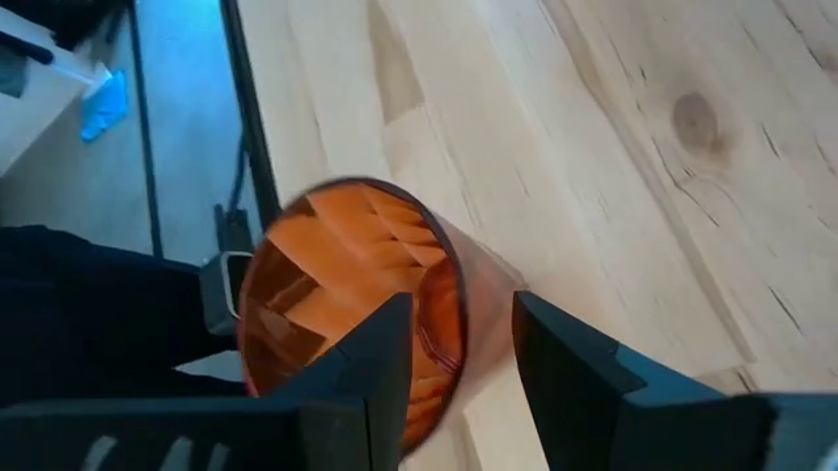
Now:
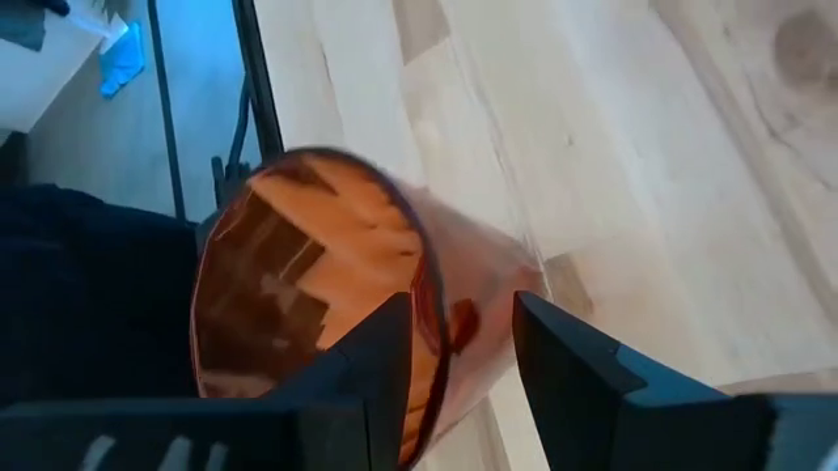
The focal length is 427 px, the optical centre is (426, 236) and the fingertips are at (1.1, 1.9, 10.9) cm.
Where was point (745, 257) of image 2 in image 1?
[663, 281]
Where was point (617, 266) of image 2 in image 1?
[565, 292]
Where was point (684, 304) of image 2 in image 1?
[618, 321]
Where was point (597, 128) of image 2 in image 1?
[546, 180]
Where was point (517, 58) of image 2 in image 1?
[480, 122]
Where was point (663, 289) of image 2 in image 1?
[601, 310]
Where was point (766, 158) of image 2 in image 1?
[673, 203]
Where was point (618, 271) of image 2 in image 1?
[566, 296]
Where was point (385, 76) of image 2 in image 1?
[369, 135]
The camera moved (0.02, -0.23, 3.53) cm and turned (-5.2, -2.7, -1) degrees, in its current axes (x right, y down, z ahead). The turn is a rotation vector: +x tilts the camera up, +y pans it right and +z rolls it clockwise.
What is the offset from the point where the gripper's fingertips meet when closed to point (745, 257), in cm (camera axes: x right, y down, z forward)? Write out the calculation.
Same point in image 1: (663, 281)
Lens distortion: small
Without the rotation = (663, 281) rotated by (5.2, 2.7, 1) degrees = (688, 247)
Shift in x = 688 − 745 = -57 px
Pixels from centre = 688 − 426 = 262 px
Depth = (focal length × move right − pixels from centre × move ahead) / shift = (427 × 0.02 − 262 × 3.53) / (-57) = (8.54 − 924.86) / (-57) = -916.32 / (-57) = 16.1 cm
Right of the camera ≈ 12.2 cm
Down from the camera ≈ 0.8 cm
Offset = (right, down, depth) − fingertips = (12.2, 0.8, 16.1) − (1.1, 1.9, 10.9) = (11.1, -1.1, 5.2) cm
Between the fingers? no
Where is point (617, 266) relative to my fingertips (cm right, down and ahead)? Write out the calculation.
Same point in image 1: (565, 292)
Lens distortion: small
Without the rotation = (565, 292) rotated by (5.2, 2.7, 1) degrees = (586, 256)
Shift in x = 586 − 617 = -31 px
Pixels from centre = 586 − 426 = 160 px
Depth = (focal length × move right − pixels from centre × move ahead) / shift = (427 × 0.02 − 160 × 3.53) / (-31) = (8.54 − 564.8) / (-31) = -556.26 / (-31) = 17.9 cm
Right of the camera = (x − centre x) × depth / focal length = (617 − 426) × 17.9 / 427 = 8.0 cm
Down from the camera = (y − centre y) × depth / focal length = (266 − 236) × 17.9 / 427 = 1.3 cm
Offset = (right, down, depth) − fingertips = (8.0, 1.3, 17.9) − (1.1, 1.9, 10.9) = (6.9, -0.6, 7.0) cm
Between the fingers? no
